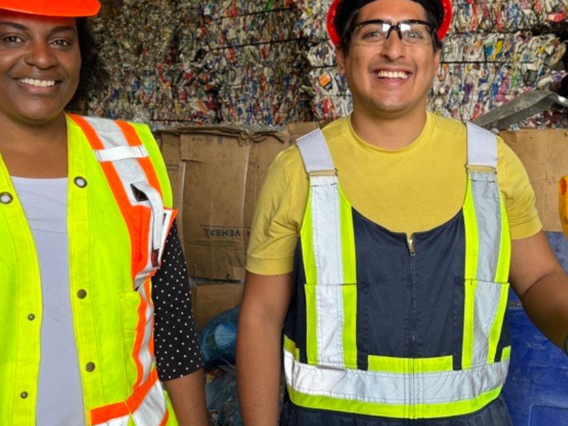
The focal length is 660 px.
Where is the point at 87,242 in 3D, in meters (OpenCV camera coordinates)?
(-0.38, 0.05, 1.30)

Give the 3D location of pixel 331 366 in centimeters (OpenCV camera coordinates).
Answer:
(11, 34, 152)

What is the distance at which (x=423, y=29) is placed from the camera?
156 centimetres

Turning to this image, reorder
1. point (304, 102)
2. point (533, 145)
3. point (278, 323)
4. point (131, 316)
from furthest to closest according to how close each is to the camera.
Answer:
point (304, 102) → point (533, 145) → point (278, 323) → point (131, 316)

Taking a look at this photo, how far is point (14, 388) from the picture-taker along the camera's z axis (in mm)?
1229

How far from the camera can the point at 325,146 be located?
1.55 metres

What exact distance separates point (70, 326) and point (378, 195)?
2.38 ft

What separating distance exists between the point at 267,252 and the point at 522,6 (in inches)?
109

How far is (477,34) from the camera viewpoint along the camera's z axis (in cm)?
379

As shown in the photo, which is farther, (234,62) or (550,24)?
(234,62)

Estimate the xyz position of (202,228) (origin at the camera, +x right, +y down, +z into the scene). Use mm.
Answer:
(-394, 71, 3224)

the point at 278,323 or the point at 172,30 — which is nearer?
the point at 278,323

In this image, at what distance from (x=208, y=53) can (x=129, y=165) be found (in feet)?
14.0

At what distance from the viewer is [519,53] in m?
3.74

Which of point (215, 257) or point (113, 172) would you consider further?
point (215, 257)

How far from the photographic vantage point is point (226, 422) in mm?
2330

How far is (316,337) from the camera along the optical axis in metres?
1.52

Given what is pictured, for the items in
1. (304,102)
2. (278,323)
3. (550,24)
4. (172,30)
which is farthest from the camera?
(172,30)

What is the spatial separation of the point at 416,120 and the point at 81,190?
2.61 feet

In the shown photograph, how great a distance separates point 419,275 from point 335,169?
30 centimetres

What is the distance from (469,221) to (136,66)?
20.0ft

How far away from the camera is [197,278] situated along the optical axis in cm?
327

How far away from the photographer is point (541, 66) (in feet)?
12.2
